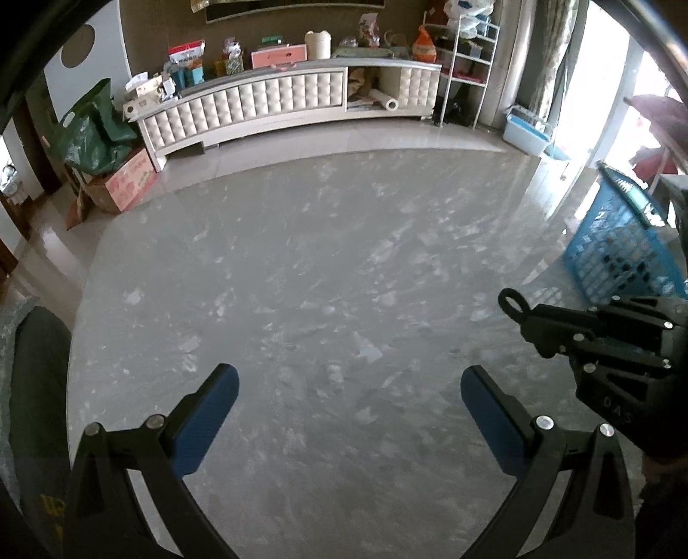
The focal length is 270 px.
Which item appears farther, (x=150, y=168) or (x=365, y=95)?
(x=365, y=95)

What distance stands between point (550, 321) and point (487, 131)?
1.893 meters

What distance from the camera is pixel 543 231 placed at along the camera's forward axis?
0.266 metres

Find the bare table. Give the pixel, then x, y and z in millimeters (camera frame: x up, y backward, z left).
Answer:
(302, 278), at (8, -216, 38)

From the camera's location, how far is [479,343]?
0.615 feet

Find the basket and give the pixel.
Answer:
(618,241)

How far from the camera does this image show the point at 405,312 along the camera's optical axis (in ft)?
0.662

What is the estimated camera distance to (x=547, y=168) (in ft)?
1.240

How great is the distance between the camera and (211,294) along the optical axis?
20.6 centimetres

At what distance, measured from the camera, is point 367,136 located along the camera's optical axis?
1.211 m

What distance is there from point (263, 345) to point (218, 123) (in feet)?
4.473

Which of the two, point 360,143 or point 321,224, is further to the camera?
point 360,143

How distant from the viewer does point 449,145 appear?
1.224 metres

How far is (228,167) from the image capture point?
1.050 meters

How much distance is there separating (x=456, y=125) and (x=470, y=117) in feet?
0.430

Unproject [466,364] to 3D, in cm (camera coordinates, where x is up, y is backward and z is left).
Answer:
(-5.7, -17.8, -8.9)

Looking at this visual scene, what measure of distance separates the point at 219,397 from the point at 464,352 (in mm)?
169

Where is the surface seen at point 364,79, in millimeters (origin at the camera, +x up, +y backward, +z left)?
(1283, -1251, -105)

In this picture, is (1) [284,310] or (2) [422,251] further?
(2) [422,251]
